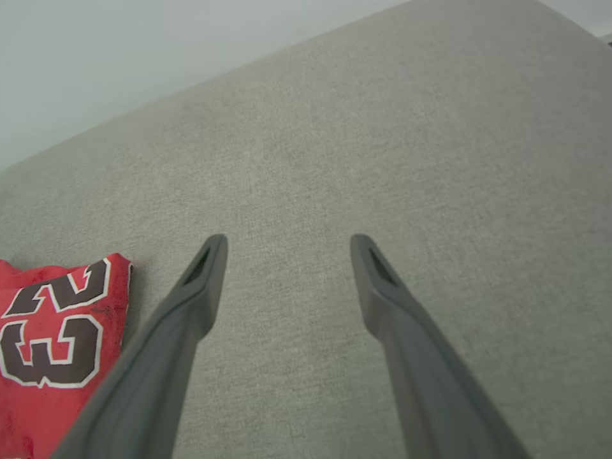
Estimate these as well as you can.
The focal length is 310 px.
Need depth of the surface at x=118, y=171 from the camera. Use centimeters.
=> Around 32.6 cm
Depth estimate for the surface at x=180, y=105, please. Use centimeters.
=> Around 38.1 cm
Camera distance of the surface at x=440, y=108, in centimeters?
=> Around 25.5 cm
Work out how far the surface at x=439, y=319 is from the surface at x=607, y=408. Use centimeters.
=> Around 8.0 cm
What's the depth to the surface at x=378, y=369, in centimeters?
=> Around 17.4 cm
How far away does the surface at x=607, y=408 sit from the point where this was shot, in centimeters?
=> Around 14.3 cm
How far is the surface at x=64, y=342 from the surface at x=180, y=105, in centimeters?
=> Around 30.3 cm
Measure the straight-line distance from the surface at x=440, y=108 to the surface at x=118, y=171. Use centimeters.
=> Around 32.3 cm
